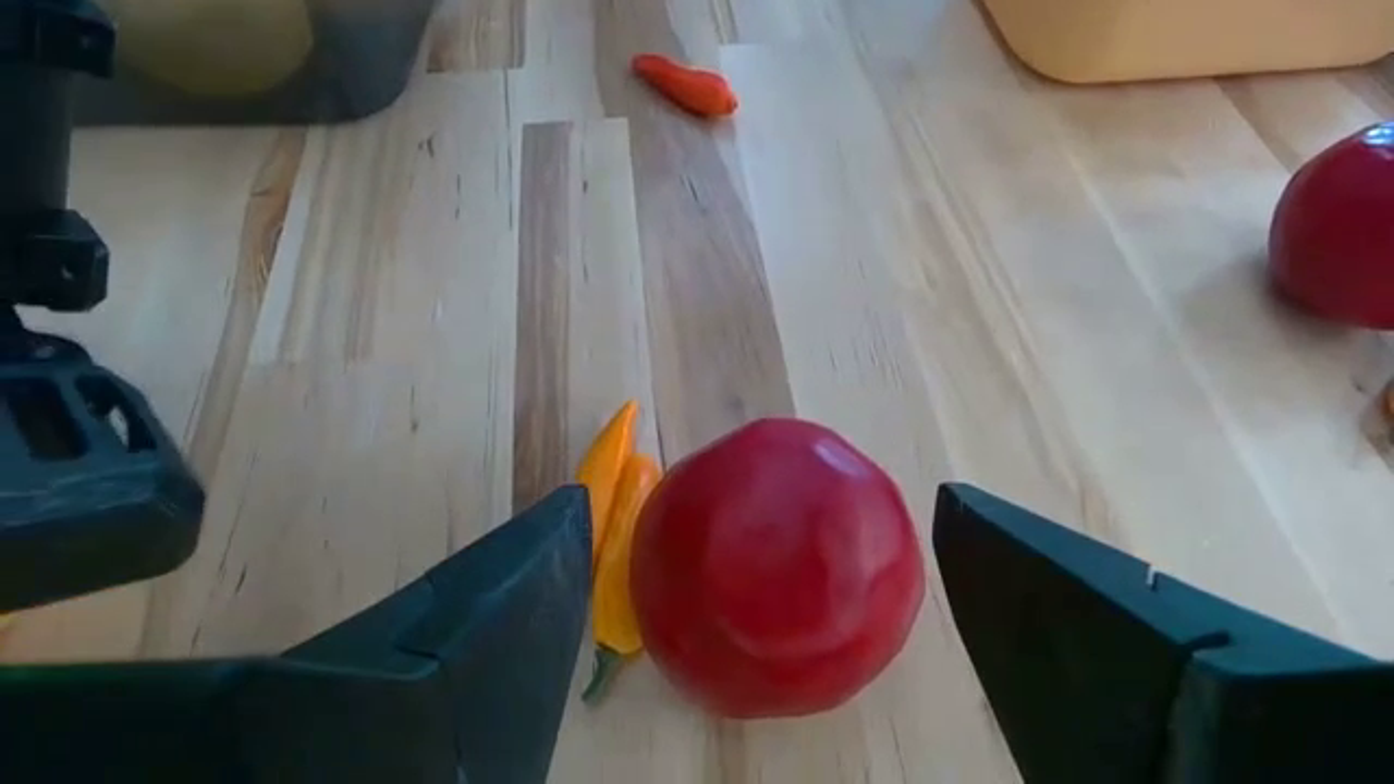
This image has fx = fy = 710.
Question: Grasp planning: width of the red fruit? Report lengths in cm.
Answer: It's about 6.3 cm across.

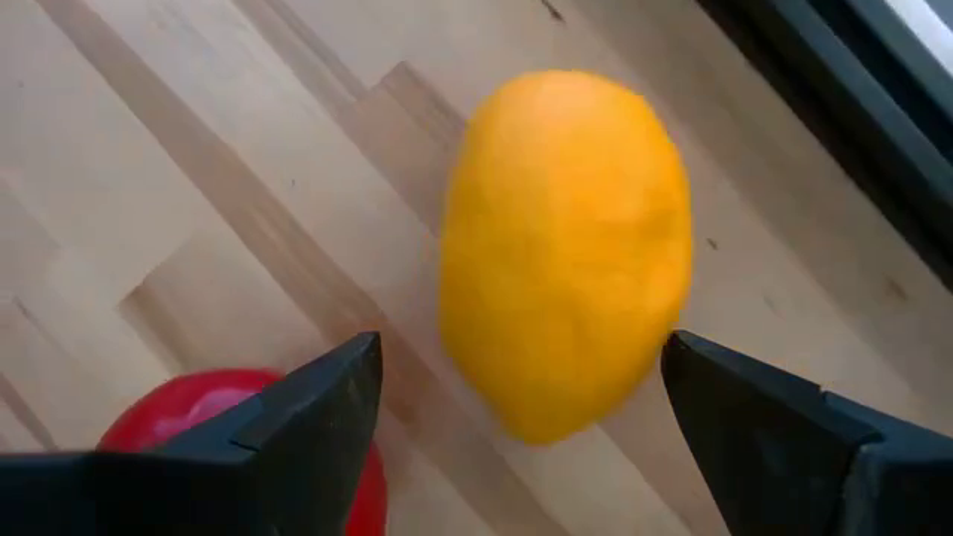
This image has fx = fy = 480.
Question: Grasp planning: width of the lemon? Report lengths in cm.
Answer: It's about 5.5 cm across.

